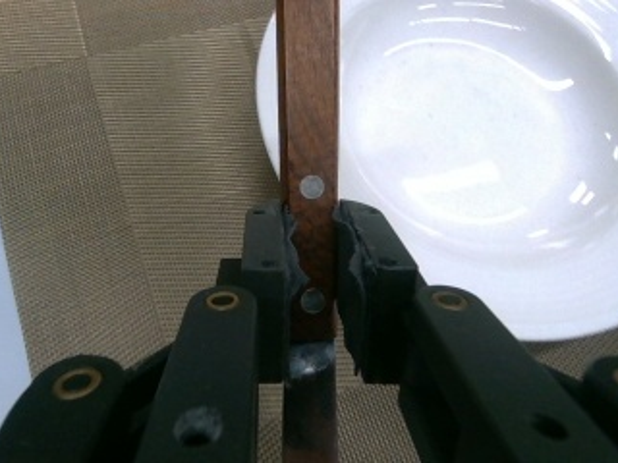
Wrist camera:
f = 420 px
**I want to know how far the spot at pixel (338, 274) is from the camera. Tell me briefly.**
9.7 centimeters from the camera.

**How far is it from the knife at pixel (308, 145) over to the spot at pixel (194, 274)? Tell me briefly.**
Estimated: 11.5 centimeters.

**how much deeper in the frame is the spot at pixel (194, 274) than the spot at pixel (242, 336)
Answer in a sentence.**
The spot at pixel (194, 274) sits 12.6 centimeters further back.

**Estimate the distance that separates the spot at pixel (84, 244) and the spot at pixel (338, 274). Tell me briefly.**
Estimated: 14.1 centimeters.

